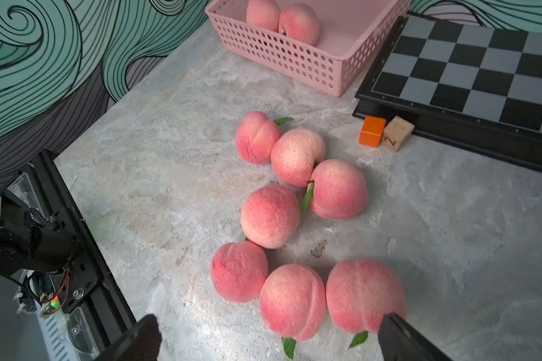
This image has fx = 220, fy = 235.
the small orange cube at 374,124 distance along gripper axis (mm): 281
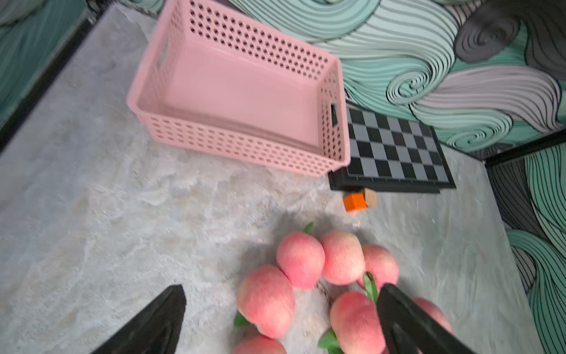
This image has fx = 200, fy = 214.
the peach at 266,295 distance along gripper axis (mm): 98
